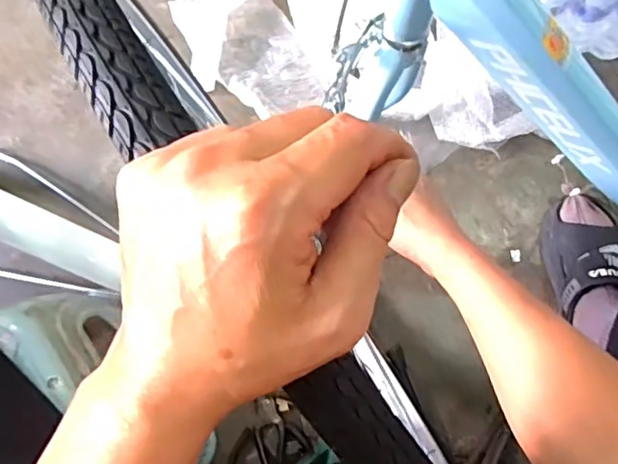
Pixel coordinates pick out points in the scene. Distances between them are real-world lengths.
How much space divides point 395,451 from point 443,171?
24.23 inches

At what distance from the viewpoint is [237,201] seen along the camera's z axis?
0.184 meters

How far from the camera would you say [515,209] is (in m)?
0.817

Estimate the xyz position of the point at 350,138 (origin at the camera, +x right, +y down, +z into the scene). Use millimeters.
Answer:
(16, -32, 199)

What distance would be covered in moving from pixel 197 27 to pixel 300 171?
79.9cm

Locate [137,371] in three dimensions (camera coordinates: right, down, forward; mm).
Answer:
(-57, 48, 212)

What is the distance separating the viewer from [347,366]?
26.4cm

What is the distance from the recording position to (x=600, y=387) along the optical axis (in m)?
0.339

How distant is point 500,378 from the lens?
401mm

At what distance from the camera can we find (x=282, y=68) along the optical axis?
0.899 m

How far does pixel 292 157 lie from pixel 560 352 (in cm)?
26.4

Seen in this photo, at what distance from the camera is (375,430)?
10.51 inches

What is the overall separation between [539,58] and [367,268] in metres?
0.295

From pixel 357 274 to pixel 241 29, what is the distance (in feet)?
2.616

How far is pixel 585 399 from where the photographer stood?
13.31 inches

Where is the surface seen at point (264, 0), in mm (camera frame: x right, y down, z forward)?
(-63, -369, 944)

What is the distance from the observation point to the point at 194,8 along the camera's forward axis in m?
0.926
